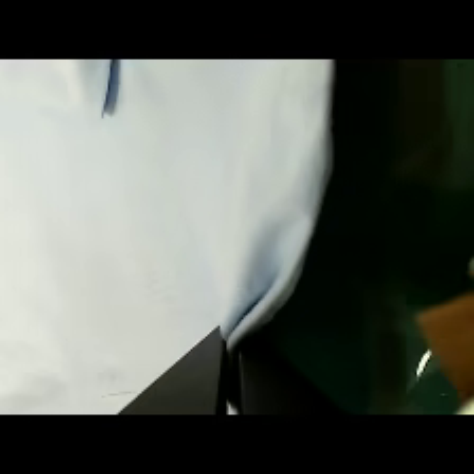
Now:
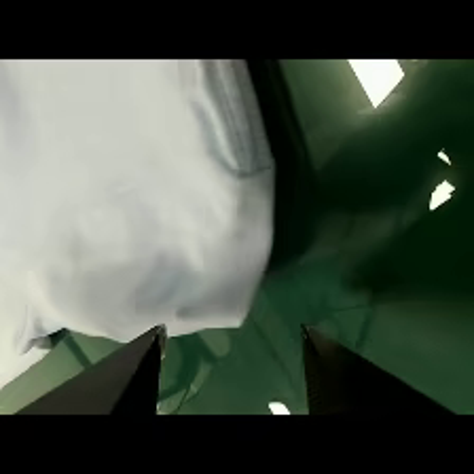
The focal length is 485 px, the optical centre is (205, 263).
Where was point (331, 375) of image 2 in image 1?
on the gripper
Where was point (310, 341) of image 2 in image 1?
on the gripper
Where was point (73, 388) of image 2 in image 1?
on the gripper
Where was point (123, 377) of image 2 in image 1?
on the gripper
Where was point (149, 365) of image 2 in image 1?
on the gripper
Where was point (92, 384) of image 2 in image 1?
on the gripper
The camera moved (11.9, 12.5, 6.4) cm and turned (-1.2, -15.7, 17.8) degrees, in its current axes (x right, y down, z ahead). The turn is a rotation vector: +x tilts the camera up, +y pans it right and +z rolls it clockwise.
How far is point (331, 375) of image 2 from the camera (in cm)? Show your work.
Match in image 1: it moves with the camera, so can't triangulate
Depth by eye ≈ 13.1 cm
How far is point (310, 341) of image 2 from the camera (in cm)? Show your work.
Match in image 1: it moves with the camera, so can't triangulate
Depth by eye ≈ 15.0 cm
